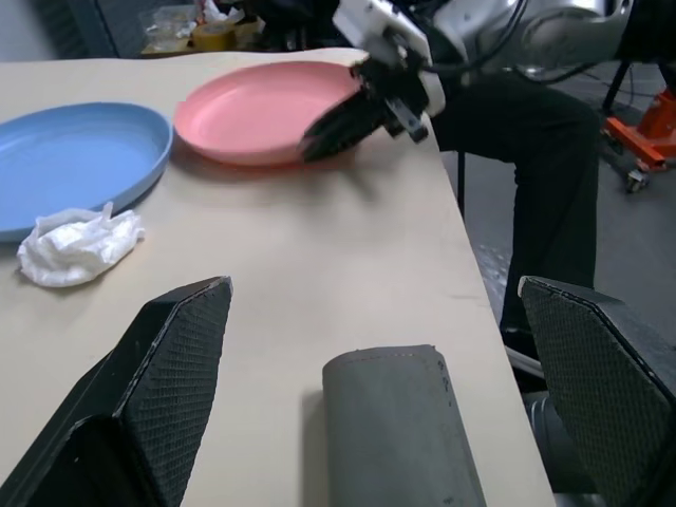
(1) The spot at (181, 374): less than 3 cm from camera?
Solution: No
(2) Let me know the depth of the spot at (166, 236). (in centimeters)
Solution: Somewhere near 29.8 cm.
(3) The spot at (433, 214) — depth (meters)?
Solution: 0.302 m.
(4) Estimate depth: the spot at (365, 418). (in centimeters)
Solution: Around 16.7 cm.
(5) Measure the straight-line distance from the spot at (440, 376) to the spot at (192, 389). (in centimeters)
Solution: Somewhere around 12.8 cm.
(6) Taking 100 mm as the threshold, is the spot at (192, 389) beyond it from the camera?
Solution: No
